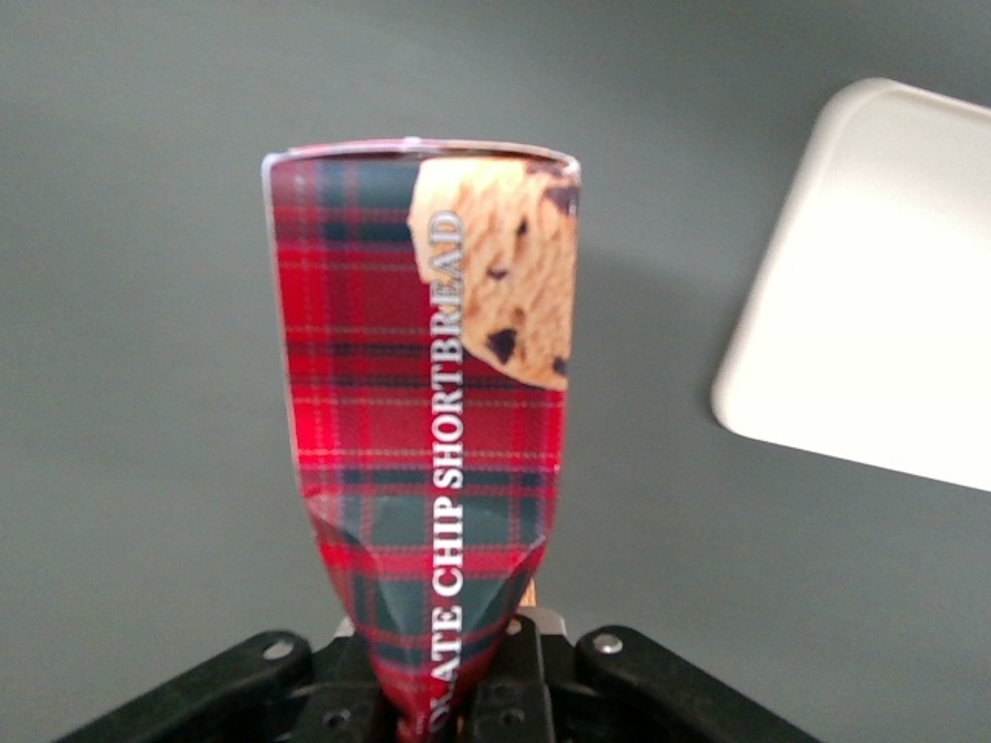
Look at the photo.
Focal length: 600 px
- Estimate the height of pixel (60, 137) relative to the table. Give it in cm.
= 0.0
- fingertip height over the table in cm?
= 31.6
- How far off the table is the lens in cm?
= 45.1
